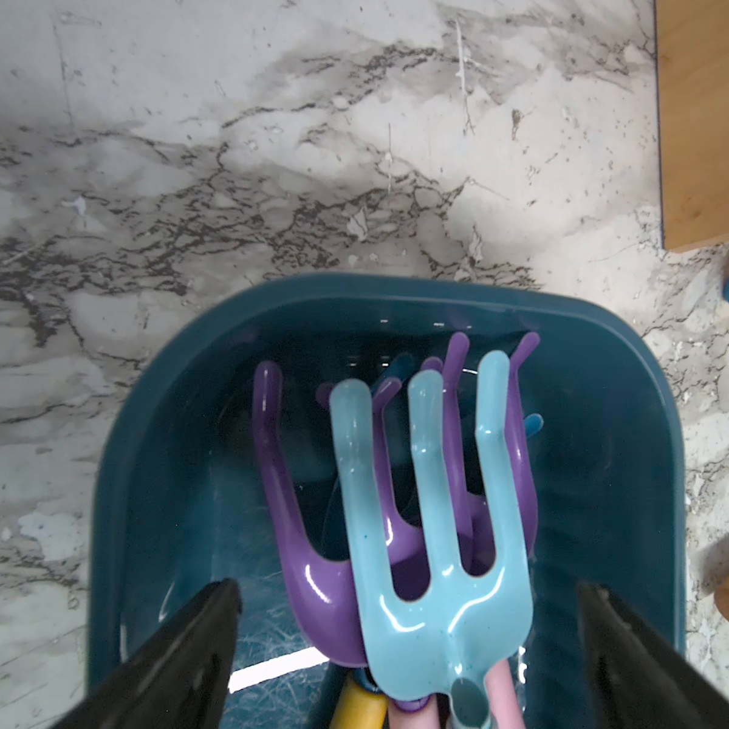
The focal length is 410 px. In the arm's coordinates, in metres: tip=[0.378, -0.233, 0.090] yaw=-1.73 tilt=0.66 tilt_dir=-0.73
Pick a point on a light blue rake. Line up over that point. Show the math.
Light blue rake: at (434, 568)
Spot straight below the gripper: (381, 576)
Offset right in the image ≈ 0.015 m
Offset up in the image ≈ 0.000 m
Image right, in the arm's axes = (cos(yaw), sin(yaw)) = (cos(-1.73), sin(-1.73)) = (-0.159, -0.987)
Image up, in the arm's axes = (-sin(yaw), cos(yaw)) = (0.987, -0.159)
Move = offset right × image right + offset up × image up = 0.015 × (-0.159, -0.987) + 0.000 × (0.987, -0.159) = (-0.002, -0.015) m
Target = tip + move = (0.378, -0.233) + (-0.002, -0.015) = (0.376, -0.248) m
Distance to move = √((-0.002)² + (-0.015)²) = 0.015 m
Lined up before the move (within 0.02 m)? 0.015 < 0.02, so yes
